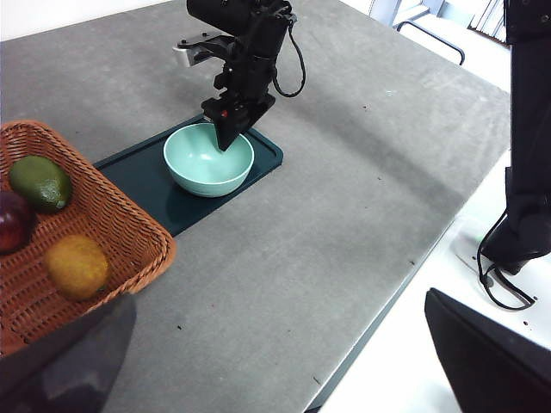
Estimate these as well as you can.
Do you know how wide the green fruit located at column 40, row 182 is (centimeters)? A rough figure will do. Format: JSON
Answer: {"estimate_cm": 5}
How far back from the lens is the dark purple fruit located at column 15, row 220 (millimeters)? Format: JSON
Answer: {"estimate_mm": 412}
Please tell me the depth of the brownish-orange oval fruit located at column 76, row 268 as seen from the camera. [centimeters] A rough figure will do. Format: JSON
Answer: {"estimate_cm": 39}
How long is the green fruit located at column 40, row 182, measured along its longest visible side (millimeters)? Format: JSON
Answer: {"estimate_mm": 76}
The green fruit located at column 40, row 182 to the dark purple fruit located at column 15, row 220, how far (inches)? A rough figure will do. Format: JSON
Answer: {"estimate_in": 2}
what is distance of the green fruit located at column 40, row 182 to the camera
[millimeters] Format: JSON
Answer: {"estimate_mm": 445}
